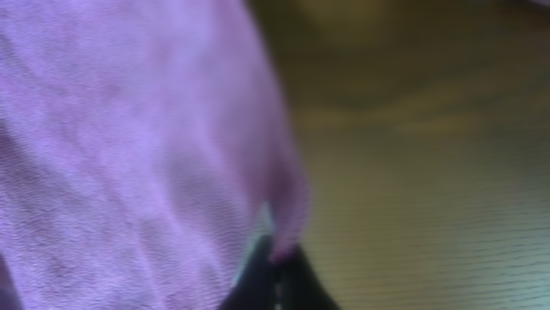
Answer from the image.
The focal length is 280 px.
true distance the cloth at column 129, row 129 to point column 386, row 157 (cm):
16.6
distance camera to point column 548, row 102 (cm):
18.8
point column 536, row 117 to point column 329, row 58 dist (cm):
14.8
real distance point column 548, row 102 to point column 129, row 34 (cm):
27.7
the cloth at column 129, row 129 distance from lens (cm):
17.1
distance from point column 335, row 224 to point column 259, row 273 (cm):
13.3
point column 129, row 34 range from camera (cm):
16.6
